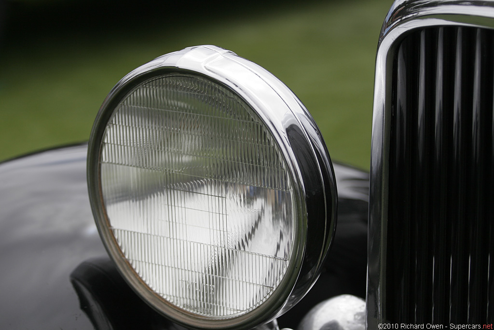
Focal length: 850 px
**Question:** For a 10 centimeters opening, is the ribbed glass headlight lens at x=198, y=196 narrow enough?
**Answer:** No.

